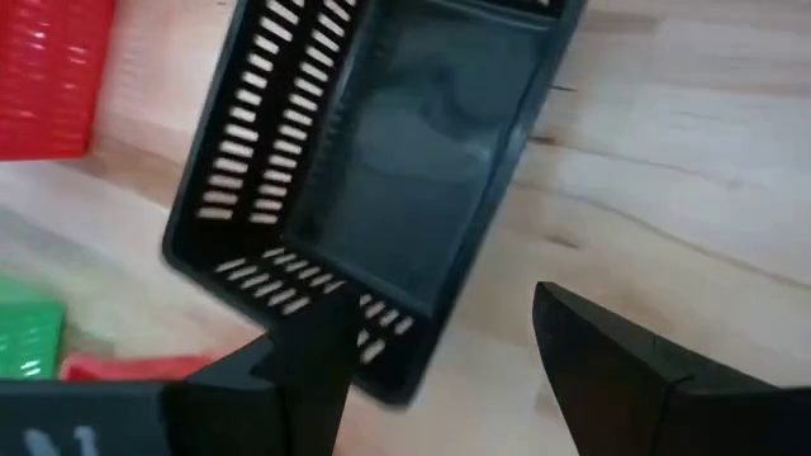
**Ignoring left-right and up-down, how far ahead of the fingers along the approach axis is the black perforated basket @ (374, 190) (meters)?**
Something like 0.088 m.

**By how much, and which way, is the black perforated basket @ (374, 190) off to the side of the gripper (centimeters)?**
Just about 2.6 cm to the left.

